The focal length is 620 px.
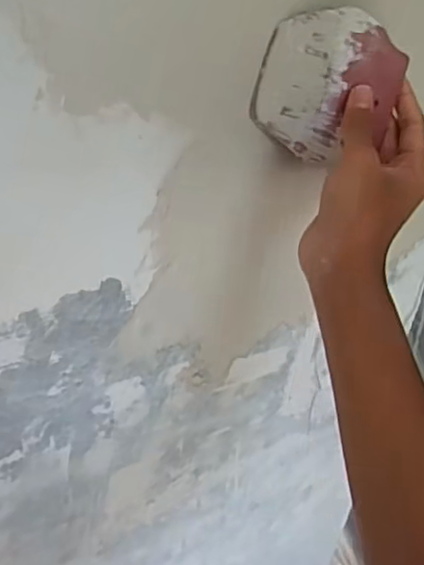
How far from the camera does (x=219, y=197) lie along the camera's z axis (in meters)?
0.43

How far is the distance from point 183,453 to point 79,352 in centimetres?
17.5

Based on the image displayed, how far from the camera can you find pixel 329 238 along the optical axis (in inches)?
15.19

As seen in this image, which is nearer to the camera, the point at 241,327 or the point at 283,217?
the point at 283,217

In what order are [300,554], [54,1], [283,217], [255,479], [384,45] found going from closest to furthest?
[54,1] < [384,45] < [283,217] < [255,479] < [300,554]

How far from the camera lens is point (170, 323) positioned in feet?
1.56

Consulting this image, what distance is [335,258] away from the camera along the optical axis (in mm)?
380

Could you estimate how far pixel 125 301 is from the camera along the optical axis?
1.449ft

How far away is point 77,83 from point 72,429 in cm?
26.4

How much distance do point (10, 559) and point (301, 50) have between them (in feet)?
1.47

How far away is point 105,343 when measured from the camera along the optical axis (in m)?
0.45

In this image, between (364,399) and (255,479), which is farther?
(255,479)

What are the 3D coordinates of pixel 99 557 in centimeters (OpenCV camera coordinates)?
(-10.0, 24.3, 57.9)

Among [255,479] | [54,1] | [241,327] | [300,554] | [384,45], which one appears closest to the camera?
[54,1]

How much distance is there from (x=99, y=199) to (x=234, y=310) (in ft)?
0.54

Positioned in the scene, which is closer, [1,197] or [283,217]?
[1,197]

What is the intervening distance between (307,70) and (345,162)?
0.07 m

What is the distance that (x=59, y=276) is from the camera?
403mm

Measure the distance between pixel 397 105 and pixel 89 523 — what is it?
418 mm

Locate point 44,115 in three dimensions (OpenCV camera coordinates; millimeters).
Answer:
(-93, -94, 339)

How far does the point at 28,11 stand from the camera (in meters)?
0.30

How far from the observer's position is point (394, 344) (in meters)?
0.37

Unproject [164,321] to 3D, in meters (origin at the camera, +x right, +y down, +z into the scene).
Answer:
(-0.036, 0.029, 0.473)
